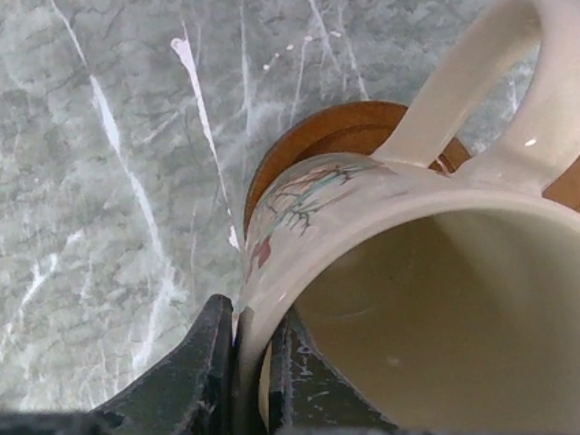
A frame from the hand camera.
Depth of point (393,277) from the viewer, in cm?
23.9
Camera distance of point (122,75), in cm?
24.8
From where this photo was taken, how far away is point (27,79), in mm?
243
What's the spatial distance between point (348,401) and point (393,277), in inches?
6.3
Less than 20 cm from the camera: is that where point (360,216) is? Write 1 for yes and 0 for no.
1
